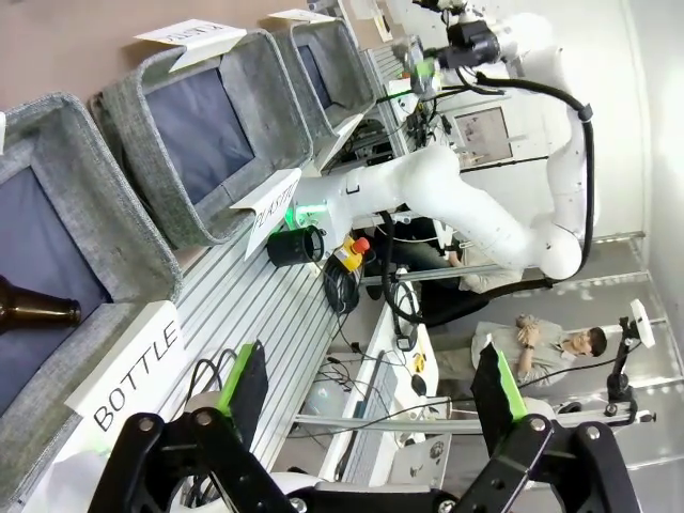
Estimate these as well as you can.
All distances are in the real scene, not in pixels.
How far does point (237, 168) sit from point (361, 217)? 497 mm
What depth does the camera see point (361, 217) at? 1010 mm
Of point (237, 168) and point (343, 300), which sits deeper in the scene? point (343, 300)
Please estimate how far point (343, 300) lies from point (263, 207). 612 mm
